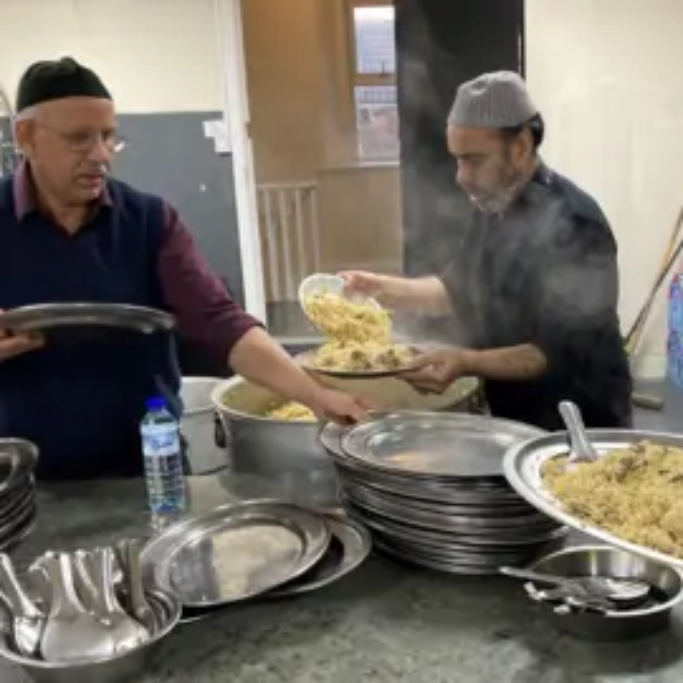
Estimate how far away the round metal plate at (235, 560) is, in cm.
141.0
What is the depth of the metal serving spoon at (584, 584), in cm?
124.0
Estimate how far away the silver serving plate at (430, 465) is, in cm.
131.2
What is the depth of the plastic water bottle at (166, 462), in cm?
161.0
